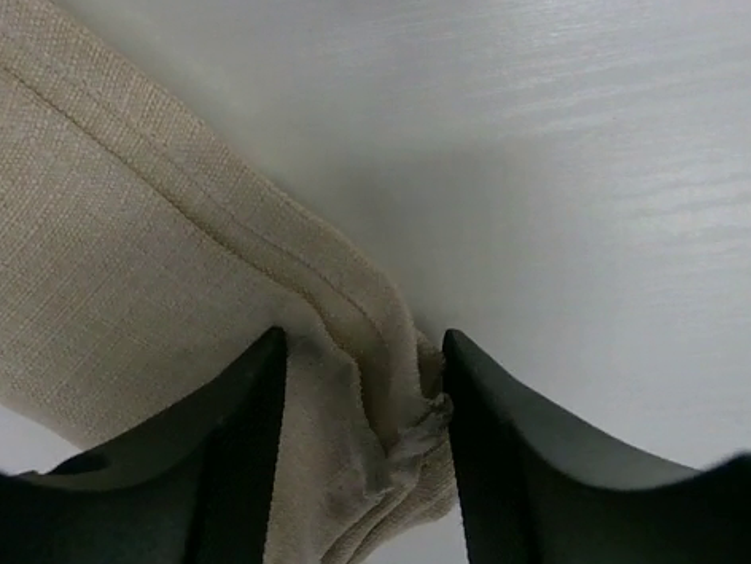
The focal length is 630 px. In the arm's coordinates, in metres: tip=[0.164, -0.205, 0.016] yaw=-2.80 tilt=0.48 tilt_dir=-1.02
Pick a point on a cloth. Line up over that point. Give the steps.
Cloth: pixel (73, 244)
Going straight down, the gripper lands at: (363, 347)
Gap right in the image: about -0.061 m
Gap up in the image: about 0.028 m
Image right, in the arm's axes = (cos(yaw), sin(yaw)) = (cos(-2.80), sin(-2.80)) = (-0.942, -0.335)
Image up, in the arm's axes = (-sin(yaw), cos(yaw)) = (0.335, -0.942)
Move = gap right * image right + gap up * image up = -0.061 * (-0.942, -0.335) + 0.028 * (0.335, -0.942) = (0.067, -0.006) m
Target = tip + move = (0.164, -0.205) + (0.067, -0.006) = (0.231, -0.211) m
Length of the move = sqrt(0.067^2 + (-0.006)^2) = 0.067 m
Lined up already (within 0.02 m)? 0.067 >= 0.02, so no
